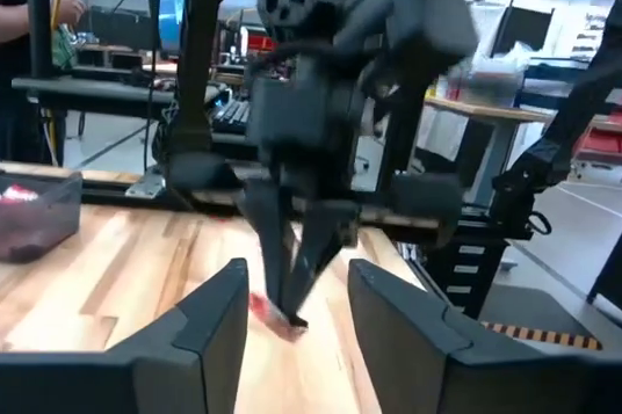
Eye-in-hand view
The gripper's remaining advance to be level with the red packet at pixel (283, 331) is 8.6 centimeters.
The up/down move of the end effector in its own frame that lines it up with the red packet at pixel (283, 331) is 8.8 centimeters down.
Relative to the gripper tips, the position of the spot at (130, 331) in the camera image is lower.
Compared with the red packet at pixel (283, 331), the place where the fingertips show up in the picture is higher.
